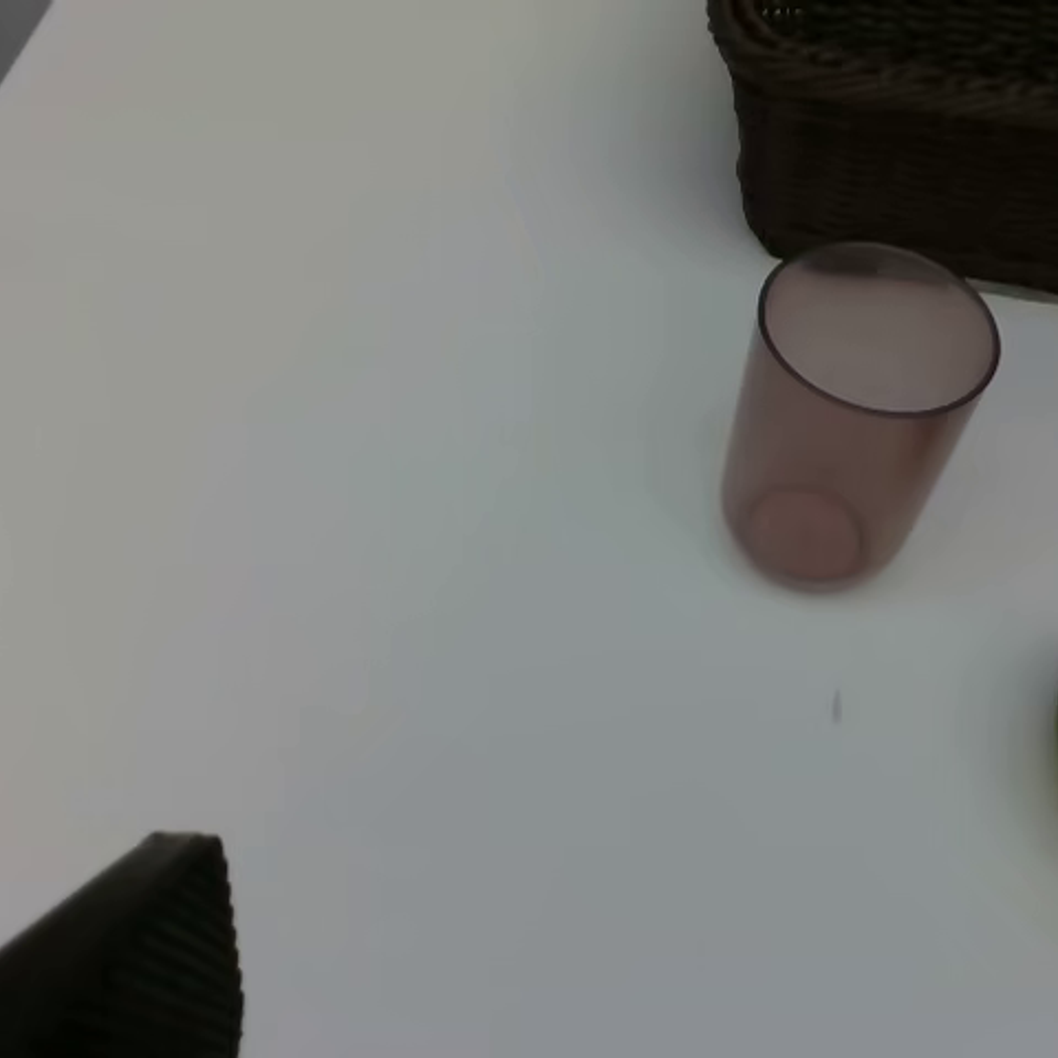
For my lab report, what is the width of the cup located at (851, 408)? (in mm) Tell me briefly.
Somewhere near 63 mm.
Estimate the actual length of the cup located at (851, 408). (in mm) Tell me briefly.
I make the cup located at (851, 408) about 108 mm.
